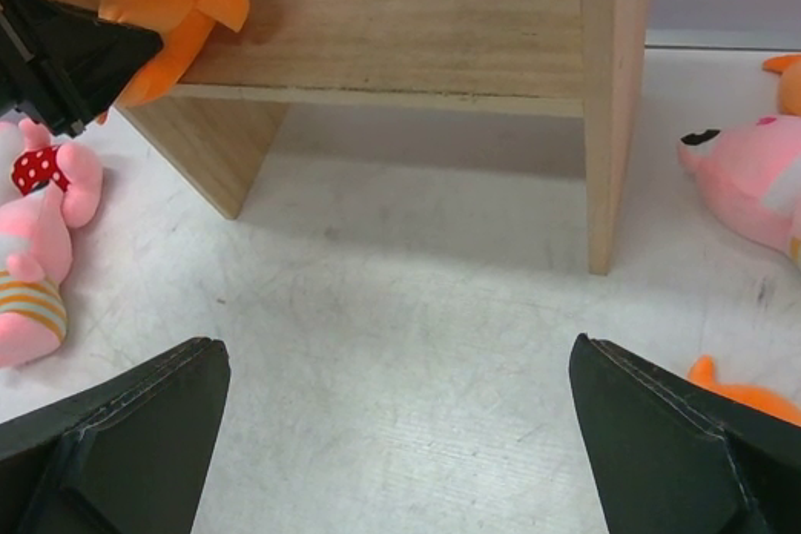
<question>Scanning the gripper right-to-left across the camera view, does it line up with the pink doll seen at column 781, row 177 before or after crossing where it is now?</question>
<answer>Before.</answer>
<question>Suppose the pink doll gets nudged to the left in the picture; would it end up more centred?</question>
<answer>Yes.</answer>
